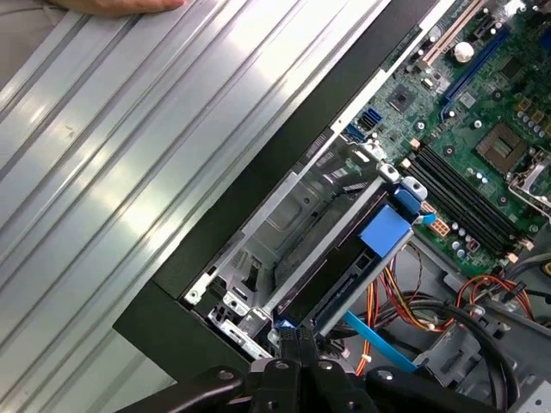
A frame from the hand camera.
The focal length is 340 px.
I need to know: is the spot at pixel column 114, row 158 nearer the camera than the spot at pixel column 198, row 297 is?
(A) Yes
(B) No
(B)
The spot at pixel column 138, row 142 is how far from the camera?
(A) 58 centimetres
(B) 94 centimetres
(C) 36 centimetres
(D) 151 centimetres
(C)
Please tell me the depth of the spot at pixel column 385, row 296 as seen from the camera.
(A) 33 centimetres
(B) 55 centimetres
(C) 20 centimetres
(A)
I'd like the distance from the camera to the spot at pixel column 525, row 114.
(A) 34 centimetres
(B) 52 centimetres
(A)
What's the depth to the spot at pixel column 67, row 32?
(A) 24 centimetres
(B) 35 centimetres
(B)
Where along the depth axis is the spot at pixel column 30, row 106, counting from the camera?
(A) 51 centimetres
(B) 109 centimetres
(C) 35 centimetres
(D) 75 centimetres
(C)
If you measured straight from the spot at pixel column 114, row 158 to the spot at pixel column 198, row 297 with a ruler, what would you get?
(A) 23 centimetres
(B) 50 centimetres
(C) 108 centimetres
(A)
